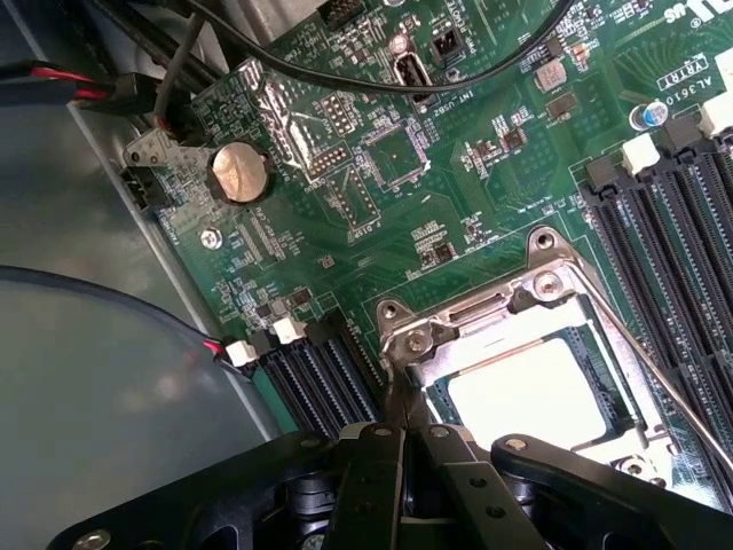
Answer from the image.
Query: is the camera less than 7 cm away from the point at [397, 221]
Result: no
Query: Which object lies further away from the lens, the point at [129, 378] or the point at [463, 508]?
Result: My answer is the point at [129, 378].
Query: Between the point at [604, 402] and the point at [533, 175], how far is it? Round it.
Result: Approximately 8 cm.
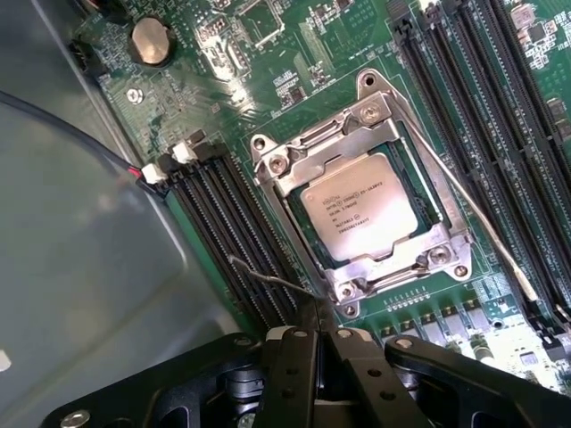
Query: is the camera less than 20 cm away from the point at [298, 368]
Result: yes
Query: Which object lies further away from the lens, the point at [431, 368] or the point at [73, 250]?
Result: My answer is the point at [73, 250].
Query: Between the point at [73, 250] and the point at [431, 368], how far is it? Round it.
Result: Approximately 13 cm.
